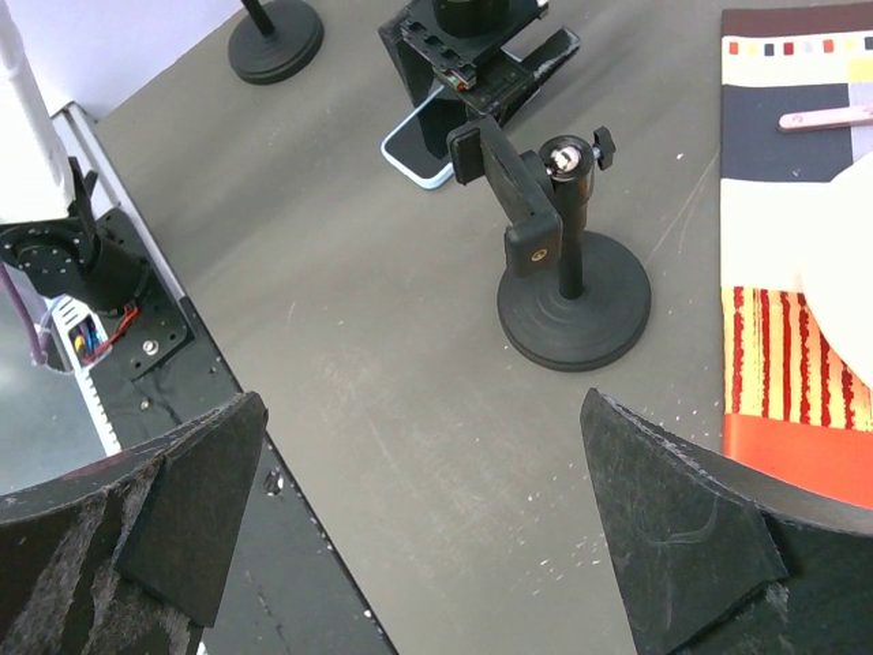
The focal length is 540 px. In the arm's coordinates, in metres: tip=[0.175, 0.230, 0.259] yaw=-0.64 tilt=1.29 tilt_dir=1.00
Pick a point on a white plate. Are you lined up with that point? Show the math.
White plate: pixel (835, 253)
Spot straight below the gripper: (510, 498)
Offset right in the image ≈ 0.221 m
Offset up in the image ≈ 0.142 m
Image right, in the arm's axes = (cos(yaw), sin(yaw)) = (cos(-0.64), sin(-0.64)) = (0.802, -0.597)
Image up, in the arm's axes = (-sin(yaw), cos(yaw)) = (0.597, 0.802)
Move = offset right × image right + offset up × image up = 0.221 × (0.802, -0.597) + 0.142 × (0.597, 0.802) = (0.262, -0.018) m
Goal = tip + move = (0.175, 0.230) + (0.262, -0.018) = (0.437, 0.212) m
Length of the move = √(0.262² + (-0.018)²) = 0.263 m
Lined up (within 0.02 m)? 0.263 ≥ 0.02, so no
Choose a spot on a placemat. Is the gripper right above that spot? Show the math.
Placemat: pixel (798, 410)
Spot straight below the gripper: (510, 498)
Offset right in the image ≈ 0.189 m
Offset up in the image ≈ 0.049 m
Image right, in the arm's axes = (cos(yaw), sin(yaw)) = (cos(-0.64), sin(-0.64)) = (0.802, -0.597)
Image up, in the arm's axes = (-sin(yaw), cos(yaw)) = (0.597, 0.802)
Move = offset right × image right + offset up × image up = 0.189 × (0.802, -0.597) + 0.049 × (0.597, 0.802) = (0.181, -0.074) m
Goal = tip + move = (0.175, 0.230) + (0.181, -0.074) = (0.356, 0.156) m
Length of the move = √(0.181² + (-0.074)²) = 0.196 m
Lined up (within 0.02 m)? 0.196 ≥ 0.02, so no
